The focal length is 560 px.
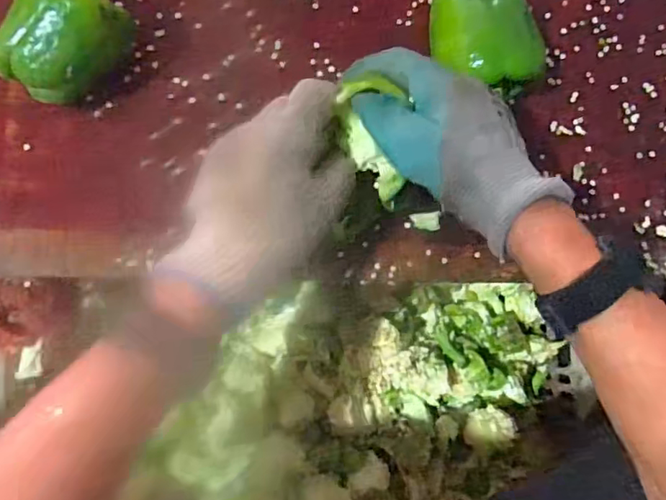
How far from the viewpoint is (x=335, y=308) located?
514 mm

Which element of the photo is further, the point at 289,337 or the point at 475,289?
the point at 475,289

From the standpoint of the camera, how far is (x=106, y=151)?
0.394 m

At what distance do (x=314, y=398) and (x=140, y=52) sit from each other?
1.019 feet

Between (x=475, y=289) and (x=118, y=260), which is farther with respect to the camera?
(x=475, y=289)

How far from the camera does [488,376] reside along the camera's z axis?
1.704 feet

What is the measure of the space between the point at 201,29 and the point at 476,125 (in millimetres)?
223

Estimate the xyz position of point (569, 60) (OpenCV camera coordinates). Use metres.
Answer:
(0.189, -0.151, 0.438)

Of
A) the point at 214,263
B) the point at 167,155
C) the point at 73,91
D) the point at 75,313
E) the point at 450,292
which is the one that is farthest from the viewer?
the point at 450,292

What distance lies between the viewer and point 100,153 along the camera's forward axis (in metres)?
0.395

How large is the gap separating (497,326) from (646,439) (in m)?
0.259

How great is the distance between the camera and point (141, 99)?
39.8 cm

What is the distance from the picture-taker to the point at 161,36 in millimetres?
405

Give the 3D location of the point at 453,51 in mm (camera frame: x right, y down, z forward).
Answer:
(86, -141, 391)

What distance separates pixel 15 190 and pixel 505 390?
44.4 cm

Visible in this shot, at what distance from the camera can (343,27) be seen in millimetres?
421

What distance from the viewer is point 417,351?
508 mm

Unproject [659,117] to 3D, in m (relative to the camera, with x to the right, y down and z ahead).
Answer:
(0.263, -0.107, 0.441)

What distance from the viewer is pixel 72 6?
33.9cm

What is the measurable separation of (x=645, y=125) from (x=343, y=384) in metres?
0.330

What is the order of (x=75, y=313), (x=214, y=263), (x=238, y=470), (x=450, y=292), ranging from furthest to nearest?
(x=450, y=292), (x=238, y=470), (x=75, y=313), (x=214, y=263)

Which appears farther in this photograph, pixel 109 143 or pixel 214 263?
pixel 109 143

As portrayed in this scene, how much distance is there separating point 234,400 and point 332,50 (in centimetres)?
30.0
